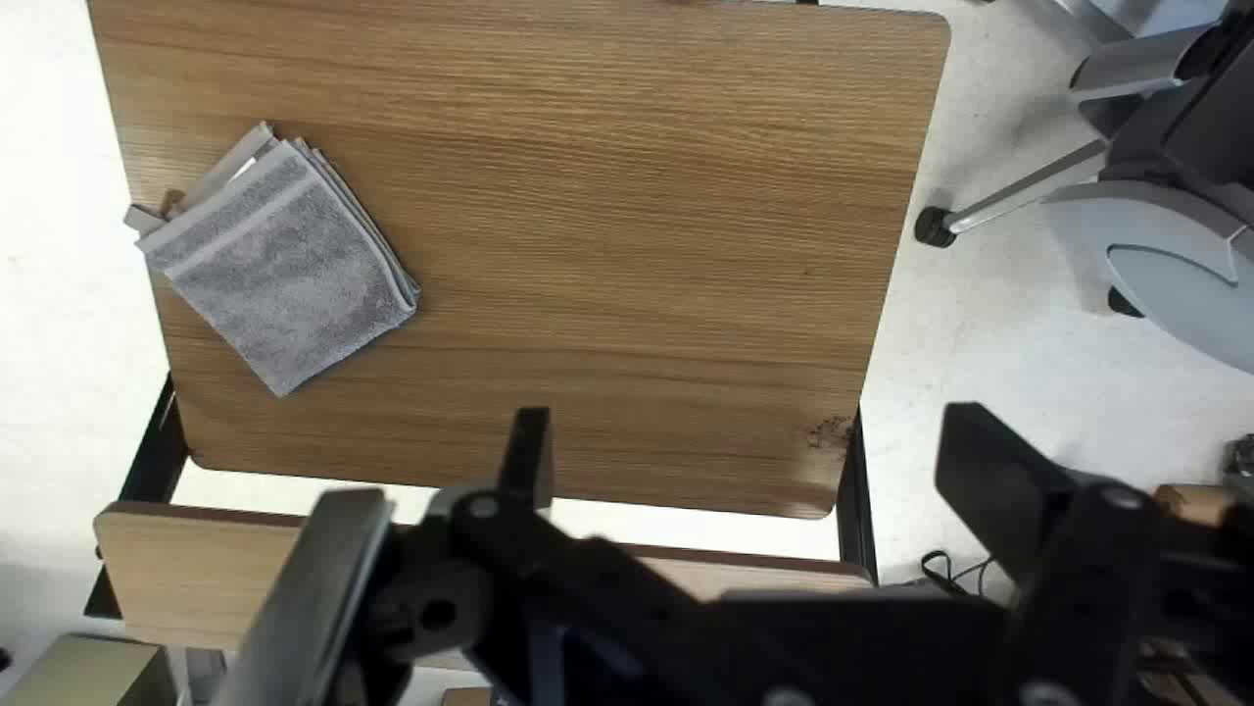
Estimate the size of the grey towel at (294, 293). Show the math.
Real size ≈ 17.7 cm
Edges: (210, 171), (342, 361)
Size in pixels = sqrt((342 - 210)^2 + (361 - 171)^2) = 231 px
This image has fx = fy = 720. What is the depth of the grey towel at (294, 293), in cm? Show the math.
Depth = focal length * real size / size in pixels = 720 * 17.7 / 231 = 55.2 cm
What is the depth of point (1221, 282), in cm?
73.0
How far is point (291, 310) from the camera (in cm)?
57.9
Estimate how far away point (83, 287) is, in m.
1.387
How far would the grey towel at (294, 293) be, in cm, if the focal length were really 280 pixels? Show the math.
Depth = focal length * real size / size in pixels = 280 * 17.7 / 231 = 21.5 cm
